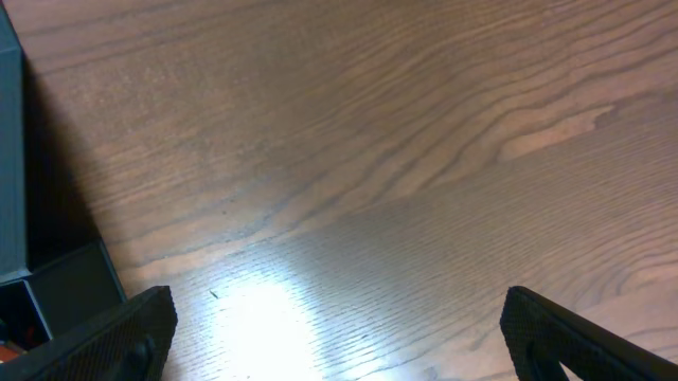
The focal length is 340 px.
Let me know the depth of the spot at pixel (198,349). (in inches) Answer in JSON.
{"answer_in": 12.8}
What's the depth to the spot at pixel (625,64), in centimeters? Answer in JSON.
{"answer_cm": 31.9}
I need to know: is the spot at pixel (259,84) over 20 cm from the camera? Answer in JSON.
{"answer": true}
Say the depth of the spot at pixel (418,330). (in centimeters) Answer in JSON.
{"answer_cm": 34.3}
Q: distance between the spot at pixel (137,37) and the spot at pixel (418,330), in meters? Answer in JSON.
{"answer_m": 0.369}
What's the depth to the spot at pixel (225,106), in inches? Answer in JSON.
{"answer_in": 11.6}
